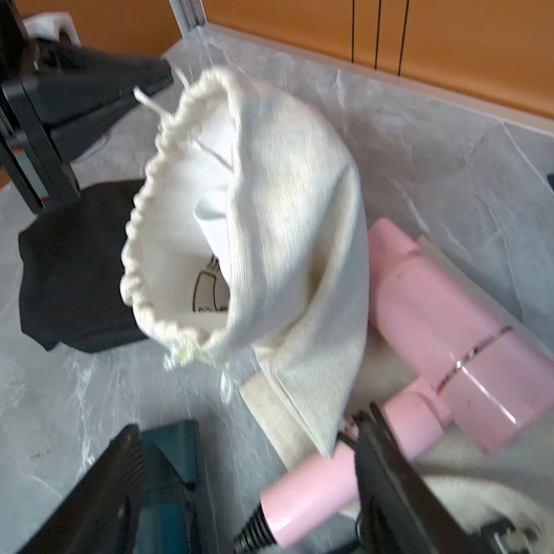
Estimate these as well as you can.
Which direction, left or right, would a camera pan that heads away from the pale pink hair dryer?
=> Left
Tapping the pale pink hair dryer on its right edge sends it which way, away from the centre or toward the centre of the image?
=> Toward the centre
